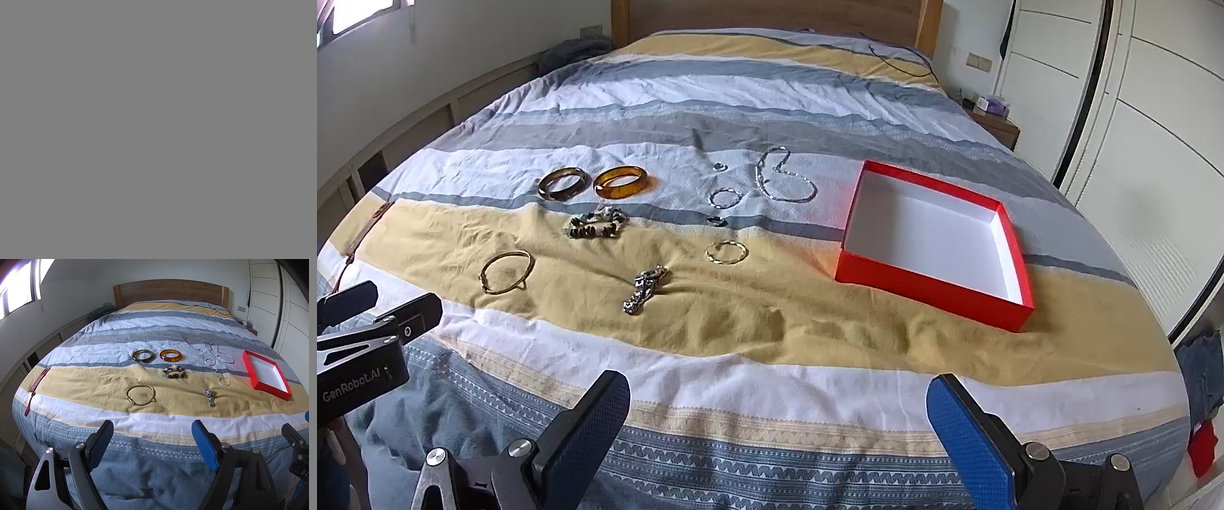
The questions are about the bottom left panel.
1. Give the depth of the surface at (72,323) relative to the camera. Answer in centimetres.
Depth: 122.3 centimetres.
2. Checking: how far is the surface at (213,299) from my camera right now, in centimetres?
126.6 centimetres or so.
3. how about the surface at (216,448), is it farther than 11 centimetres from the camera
No.
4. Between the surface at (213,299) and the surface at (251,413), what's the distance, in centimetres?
Somewhere around 191.1 centimetres.
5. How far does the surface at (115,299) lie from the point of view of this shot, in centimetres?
Its depth is about 148.1 centimetres.
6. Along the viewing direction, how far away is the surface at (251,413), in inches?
The depth is 8.7 inches.
